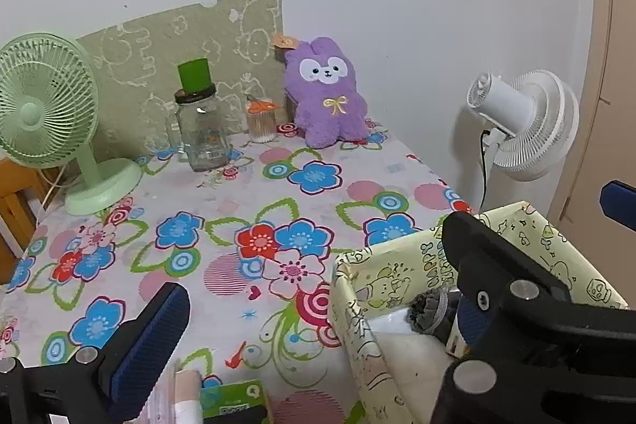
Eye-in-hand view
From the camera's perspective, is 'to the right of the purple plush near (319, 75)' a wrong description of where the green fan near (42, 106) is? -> Yes
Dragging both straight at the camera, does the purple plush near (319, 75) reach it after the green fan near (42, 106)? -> Yes
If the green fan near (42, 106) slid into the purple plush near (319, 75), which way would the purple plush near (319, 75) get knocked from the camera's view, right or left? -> Right
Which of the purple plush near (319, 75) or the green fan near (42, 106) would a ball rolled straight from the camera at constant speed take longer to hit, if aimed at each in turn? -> The purple plush
